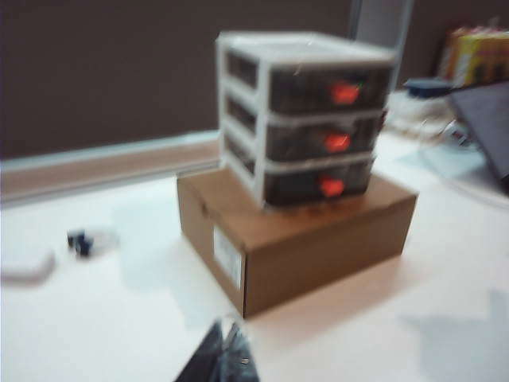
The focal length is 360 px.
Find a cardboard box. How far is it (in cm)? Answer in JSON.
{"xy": [267, 258], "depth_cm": 33.7}
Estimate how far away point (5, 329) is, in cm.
33.7
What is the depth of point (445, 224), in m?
0.530
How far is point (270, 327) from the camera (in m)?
0.354
